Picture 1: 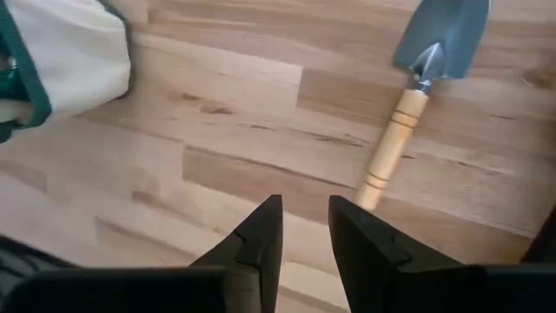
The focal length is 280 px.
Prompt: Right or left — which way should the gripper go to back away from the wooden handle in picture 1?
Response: left

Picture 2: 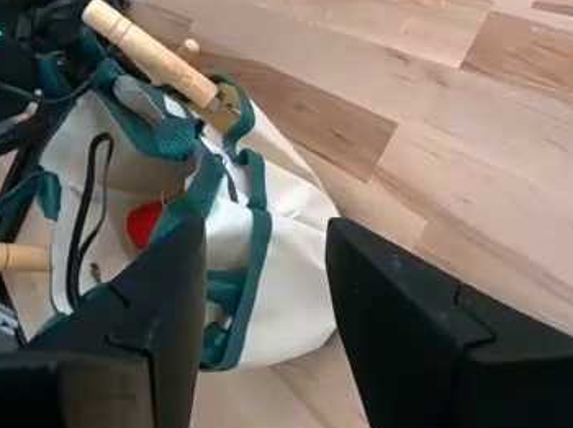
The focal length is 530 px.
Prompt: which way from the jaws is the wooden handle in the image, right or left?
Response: left

